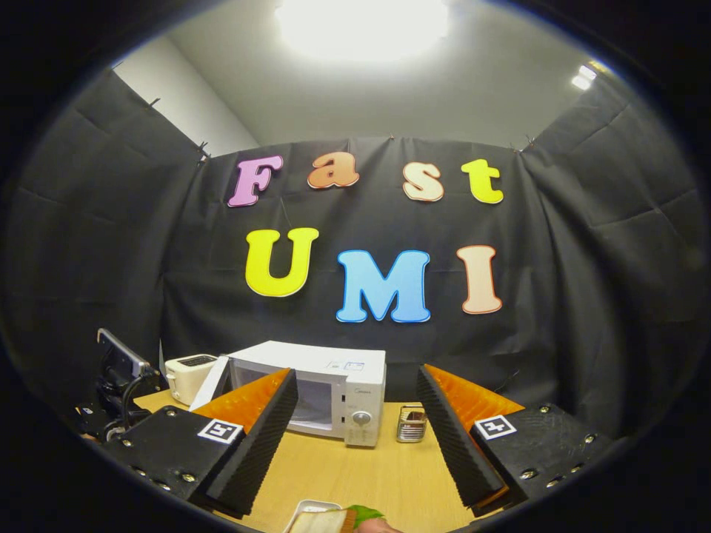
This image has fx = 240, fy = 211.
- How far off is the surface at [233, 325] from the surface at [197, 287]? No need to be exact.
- 11 inches
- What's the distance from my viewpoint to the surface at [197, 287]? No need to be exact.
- 37 inches
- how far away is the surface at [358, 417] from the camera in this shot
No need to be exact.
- 17 inches
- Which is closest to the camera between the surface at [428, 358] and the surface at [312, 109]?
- the surface at [428, 358]
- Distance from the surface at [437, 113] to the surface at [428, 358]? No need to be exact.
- 92 inches
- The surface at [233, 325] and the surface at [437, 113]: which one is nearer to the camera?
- the surface at [233, 325]
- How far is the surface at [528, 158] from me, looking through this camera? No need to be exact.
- 34 inches
